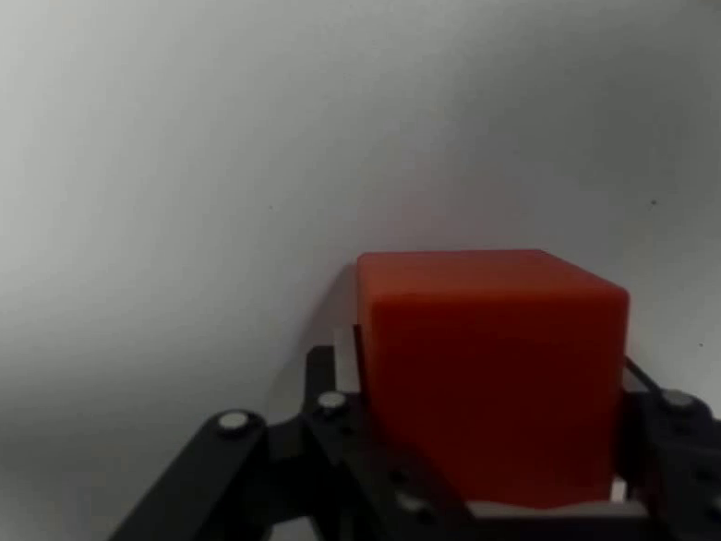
> Which is closer to where the photo was taken from, the red cube seen at column 496, row 324 or the spot at column 315, row 198?
red cube seen at column 496, row 324
> What is the depth value of the spot at column 20, row 275? Answer in centimeters.
17
> How far is the spot at column 229, row 226 from the red cube seen at column 496, row 324? Answer in centimeters.
8
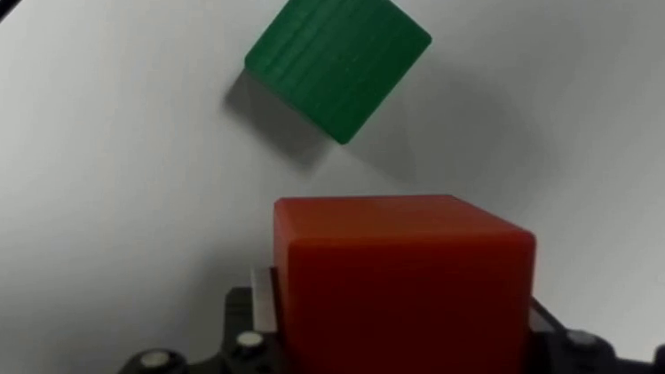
> Which is closer to where the photo was taken from, the spot at column 401, row 189 or the green cube seen at column 339, row 47?
green cube seen at column 339, row 47
> What is the depth value of the spot at column 224, row 371? Answer in centimeters.
12
> How far is the red cube seen at column 402, row 312 from the spot at column 180, row 340? Answer in centimeters.
18
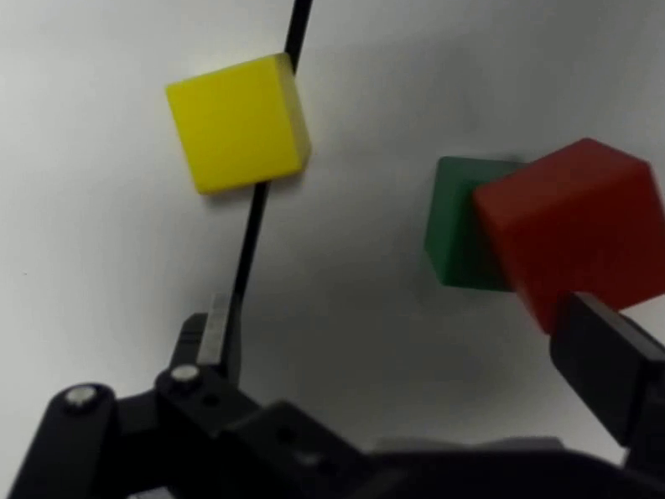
> Which is closer to where the photo was taken from, the yellow cube seen at column 238, row 125 or the spot at column 344, row 456?
spot at column 344, row 456
> What is the depth value of the spot at column 267, row 147? Answer in centimeters.
24
> How far is the yellow cube seen at column 238, row 125 from the green cube seen at column 460, row 226? Answer in centimeters.
10
